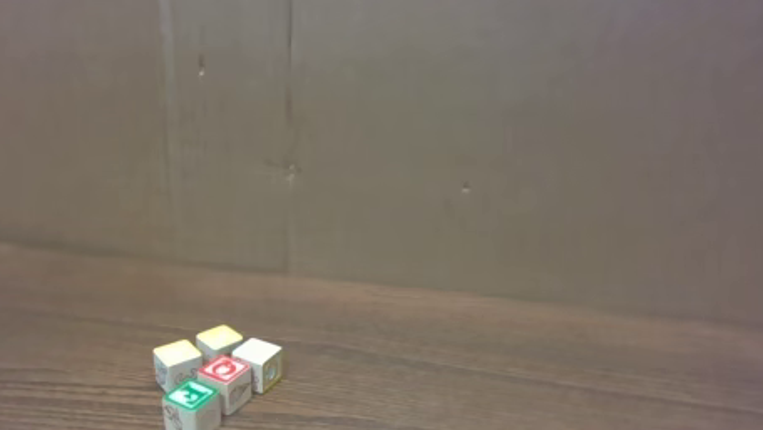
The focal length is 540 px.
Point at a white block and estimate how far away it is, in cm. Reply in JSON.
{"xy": [191, 402], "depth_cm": 37.4}
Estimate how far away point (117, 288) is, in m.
0.610
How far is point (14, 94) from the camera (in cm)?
66.1
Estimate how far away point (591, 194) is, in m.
0.546
